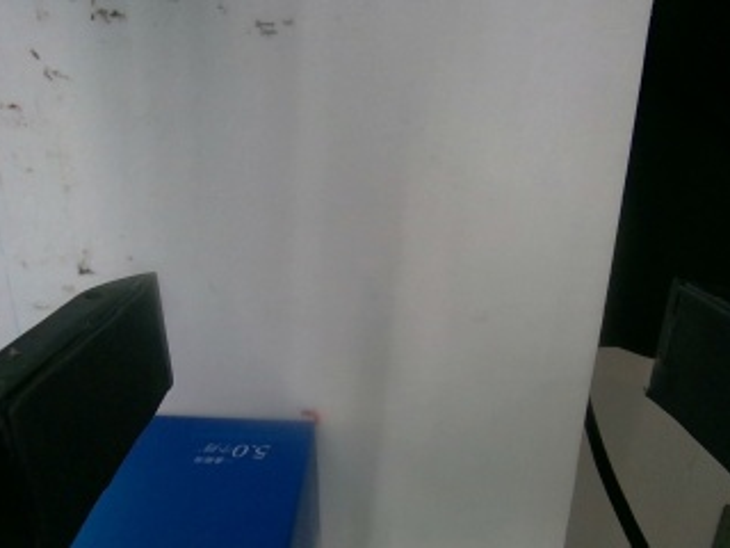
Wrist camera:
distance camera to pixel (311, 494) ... 9.6 inches
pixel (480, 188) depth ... 8.9 inches
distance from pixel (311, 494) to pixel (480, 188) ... 6.6 inches
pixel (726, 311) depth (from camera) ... 3.0 inches
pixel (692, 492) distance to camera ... 38.8 inches
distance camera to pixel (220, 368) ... 9.9 inches
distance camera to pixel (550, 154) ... 8.7 inches
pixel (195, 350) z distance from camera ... 9.8 inches
